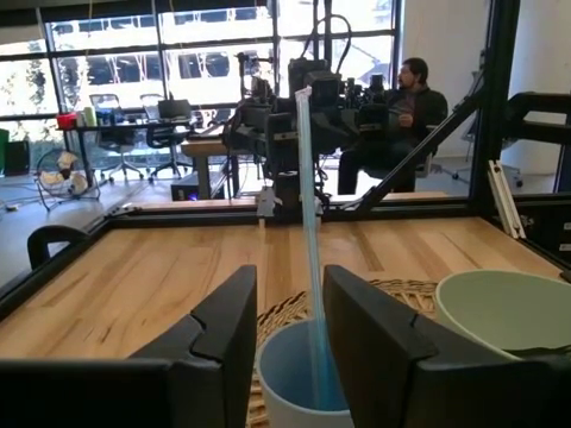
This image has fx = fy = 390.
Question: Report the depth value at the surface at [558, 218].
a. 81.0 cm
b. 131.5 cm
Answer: a

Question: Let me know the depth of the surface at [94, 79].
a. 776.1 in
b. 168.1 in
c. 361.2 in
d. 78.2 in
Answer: b

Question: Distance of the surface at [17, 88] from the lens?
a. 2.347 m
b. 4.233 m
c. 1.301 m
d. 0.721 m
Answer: b

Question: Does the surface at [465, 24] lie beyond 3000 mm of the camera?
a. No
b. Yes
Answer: b

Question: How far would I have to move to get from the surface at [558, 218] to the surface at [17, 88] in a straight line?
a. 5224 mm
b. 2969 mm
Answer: a

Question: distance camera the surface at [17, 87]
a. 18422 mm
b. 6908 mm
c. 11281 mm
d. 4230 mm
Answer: d

